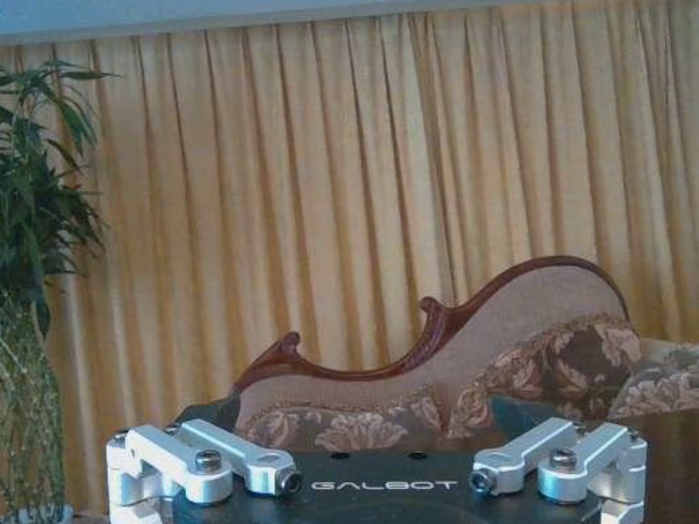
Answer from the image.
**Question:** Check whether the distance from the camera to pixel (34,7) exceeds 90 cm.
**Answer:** yes

